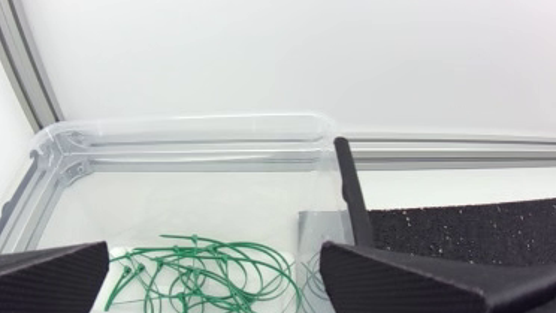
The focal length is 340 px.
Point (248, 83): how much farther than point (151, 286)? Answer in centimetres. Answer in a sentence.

The additional distance from the camera to point (248, 83), beyond point (151, 286), is 11.9 centimeters.

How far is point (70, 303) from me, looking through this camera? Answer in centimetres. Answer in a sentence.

Seen from the camera, point (70, 303) lies at a depth of 7.2 centimeters.

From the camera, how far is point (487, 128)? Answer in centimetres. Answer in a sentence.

Relative to the camera, point (487, 128) sits at a depth of 49.9 centimeters.

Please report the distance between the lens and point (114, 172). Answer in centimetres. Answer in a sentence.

Point (114, 172) has a depth from the camera of 31.9 centimeters.

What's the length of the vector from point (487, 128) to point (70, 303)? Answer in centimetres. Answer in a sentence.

As the crow flies, point (487, 128) to point (70, 303) is 60.3 centimeters.

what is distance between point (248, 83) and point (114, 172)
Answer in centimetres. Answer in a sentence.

Taking depth into account, point (248, 83) and point (114, 172) are 21.5 centimeters apart.

